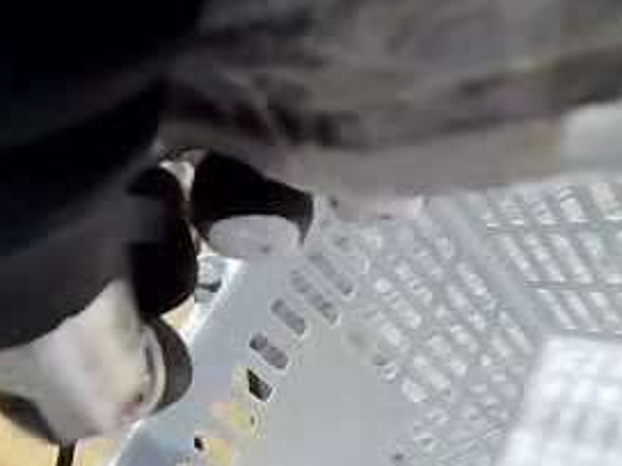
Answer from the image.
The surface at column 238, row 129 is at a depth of 7.8 centimeters.
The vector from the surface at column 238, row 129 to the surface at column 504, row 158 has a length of 2.9 centimeters.
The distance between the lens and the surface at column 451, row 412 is 30.3 centimeters.
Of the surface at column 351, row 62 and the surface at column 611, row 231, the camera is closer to the surface at column 351, row 62.
